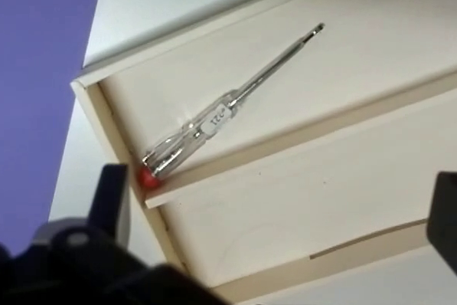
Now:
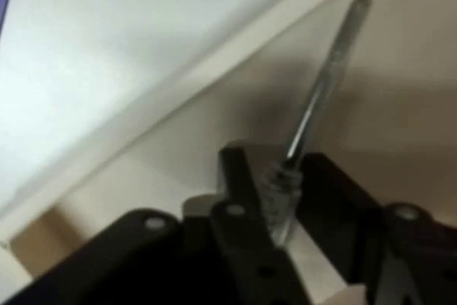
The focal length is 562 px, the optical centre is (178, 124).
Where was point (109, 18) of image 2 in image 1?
[131, 35]
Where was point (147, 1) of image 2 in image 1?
[149, 26]
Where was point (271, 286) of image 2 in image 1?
on the gripper
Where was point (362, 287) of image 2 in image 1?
on the gripper
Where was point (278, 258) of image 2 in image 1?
on the gripper
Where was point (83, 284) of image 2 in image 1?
on the gripper
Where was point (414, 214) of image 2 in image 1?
on the gripper
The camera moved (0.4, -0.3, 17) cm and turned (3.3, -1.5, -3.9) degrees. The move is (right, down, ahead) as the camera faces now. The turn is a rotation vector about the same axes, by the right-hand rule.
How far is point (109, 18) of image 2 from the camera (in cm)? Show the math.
Match in image 1: (131, 35)
Lens distortion: small
With the camera's turn undone = (131, 35) rotated by (-3.3, 1.5, 3.9) degrees = (151, 66)
Shift in y = 66 - 18 = 48 px
Pixels from centre = 66 - 124 = -58 px
Depth = (focal length * move down - pixels from centre * move ahead) / shift = (562 * (-0.3) - (-58) * 17) / 48 = (-168.6 - (-986)) / 48 = 817.4 / 48 = 17.0 cm
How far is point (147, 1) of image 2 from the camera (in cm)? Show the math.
Match in image 1: (149, 26)
Lens distortion: small
With the camera's turn undone = (149, 26) rotated by (-3.3, 1.5, 3.9) degrees = (169, 58)
Shift in y = 58 - 1 = 57 px
Pixels from centre = 58 - 124 = -66 px
Depth = (focal length * move down - pixels from centre * move ahead) / shift = (562 * (-0.3) - (-66) * 17) / 57 = (-168.6 - (-1122)) / 57 = 953.4 / 57 = 16.7 cm
